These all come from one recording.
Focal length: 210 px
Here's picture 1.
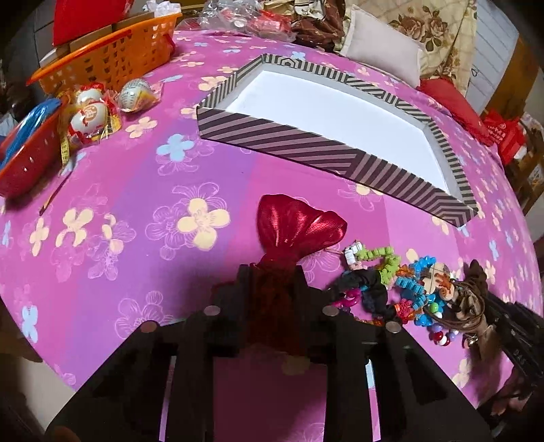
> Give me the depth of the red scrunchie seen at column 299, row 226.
12.6 cm
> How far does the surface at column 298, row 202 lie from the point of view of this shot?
13.5 cm
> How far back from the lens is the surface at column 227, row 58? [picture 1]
33.4 cm
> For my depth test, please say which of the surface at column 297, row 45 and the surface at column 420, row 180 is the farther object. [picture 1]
the surface at column 297, row 45
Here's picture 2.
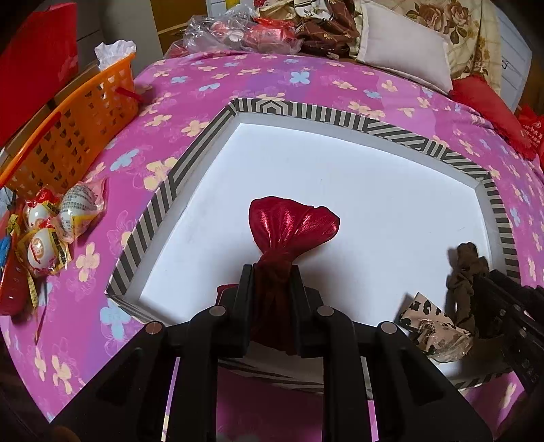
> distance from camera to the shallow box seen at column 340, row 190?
17.3 cm
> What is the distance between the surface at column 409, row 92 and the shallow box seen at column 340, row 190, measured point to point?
36.7 cm
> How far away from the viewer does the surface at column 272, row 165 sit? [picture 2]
19.0 cm
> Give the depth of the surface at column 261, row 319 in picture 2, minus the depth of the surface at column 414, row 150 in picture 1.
-14.8 cm
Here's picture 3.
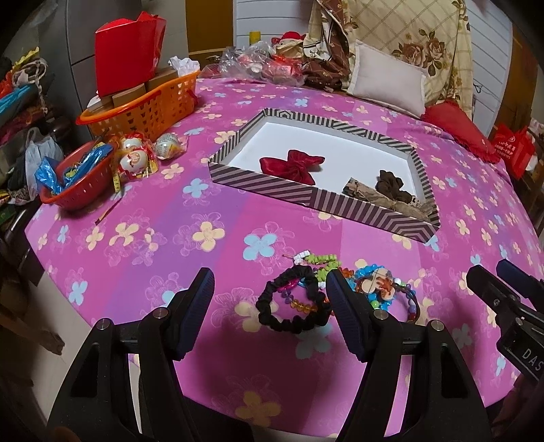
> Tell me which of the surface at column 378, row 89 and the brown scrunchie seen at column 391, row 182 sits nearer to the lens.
the brown scrunchie seen at column 391, row 182
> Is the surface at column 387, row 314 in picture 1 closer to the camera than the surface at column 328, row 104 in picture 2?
yes
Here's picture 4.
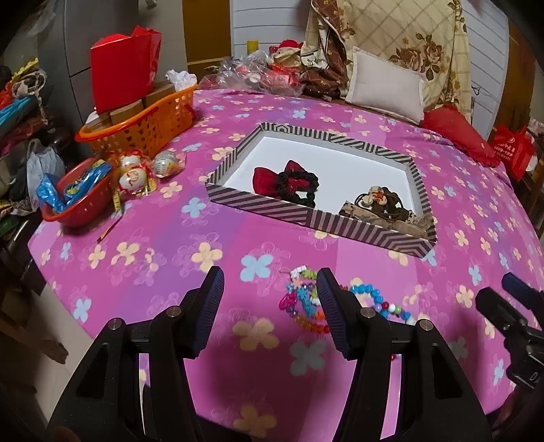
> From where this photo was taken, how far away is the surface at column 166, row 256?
24.1 cm
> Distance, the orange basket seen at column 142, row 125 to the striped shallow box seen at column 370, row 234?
44.0 cm
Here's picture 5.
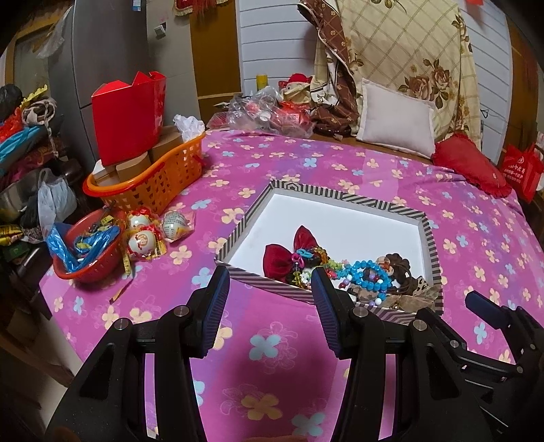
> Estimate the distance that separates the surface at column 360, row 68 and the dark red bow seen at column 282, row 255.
105.1 cm
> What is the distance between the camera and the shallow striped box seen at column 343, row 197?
39.0 cm
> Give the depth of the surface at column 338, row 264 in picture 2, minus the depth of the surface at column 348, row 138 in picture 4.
-23.3 cm
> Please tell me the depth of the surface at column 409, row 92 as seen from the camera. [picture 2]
30.6 cm
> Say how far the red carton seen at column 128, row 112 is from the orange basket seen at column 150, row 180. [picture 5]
14.7 cm
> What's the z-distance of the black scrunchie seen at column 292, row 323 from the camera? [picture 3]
16.7 cm
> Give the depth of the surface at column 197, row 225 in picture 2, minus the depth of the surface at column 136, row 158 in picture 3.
-12.6 cm
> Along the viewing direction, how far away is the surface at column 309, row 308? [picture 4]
19.3 cm
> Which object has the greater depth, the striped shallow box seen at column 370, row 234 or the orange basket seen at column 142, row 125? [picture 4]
the orange basket
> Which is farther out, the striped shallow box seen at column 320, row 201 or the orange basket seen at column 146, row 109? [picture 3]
the orange basket
